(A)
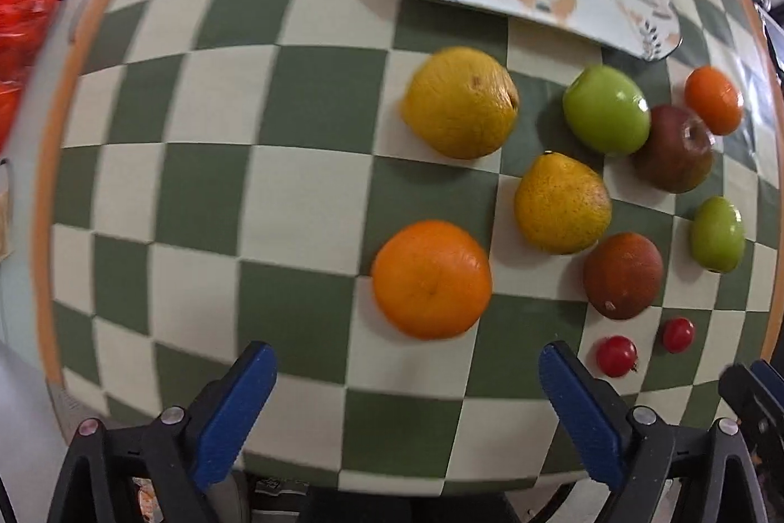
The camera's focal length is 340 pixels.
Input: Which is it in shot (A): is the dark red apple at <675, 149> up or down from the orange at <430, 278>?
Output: up
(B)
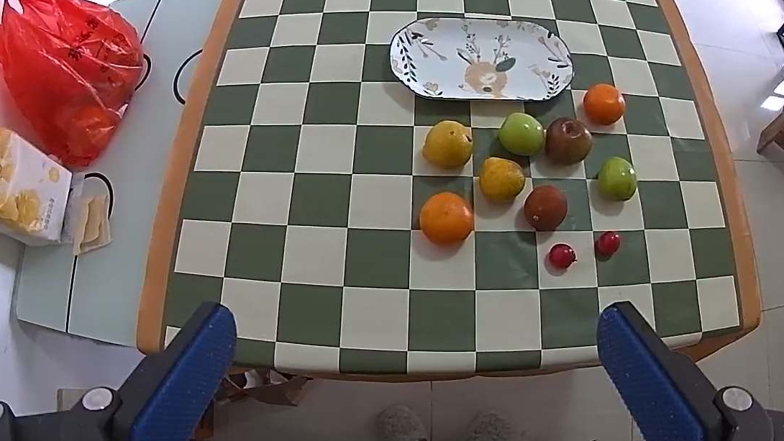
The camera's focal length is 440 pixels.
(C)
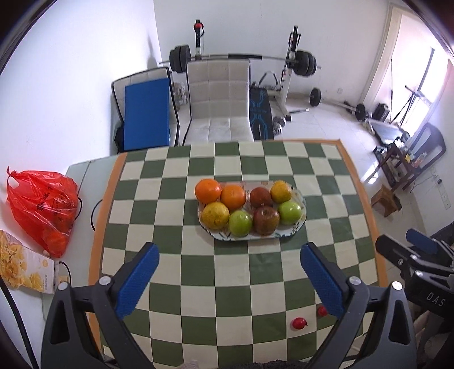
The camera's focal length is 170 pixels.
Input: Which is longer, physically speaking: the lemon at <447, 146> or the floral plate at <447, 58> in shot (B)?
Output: floral plate
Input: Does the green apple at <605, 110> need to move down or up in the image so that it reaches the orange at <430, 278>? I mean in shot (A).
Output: down
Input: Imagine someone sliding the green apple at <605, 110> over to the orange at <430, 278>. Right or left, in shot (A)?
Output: left
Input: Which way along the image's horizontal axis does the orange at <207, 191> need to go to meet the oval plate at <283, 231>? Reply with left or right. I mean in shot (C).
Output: right
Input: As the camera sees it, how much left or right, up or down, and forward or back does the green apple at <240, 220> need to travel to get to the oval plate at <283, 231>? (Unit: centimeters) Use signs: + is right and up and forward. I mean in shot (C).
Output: (10.6, -3.3, 3.2)
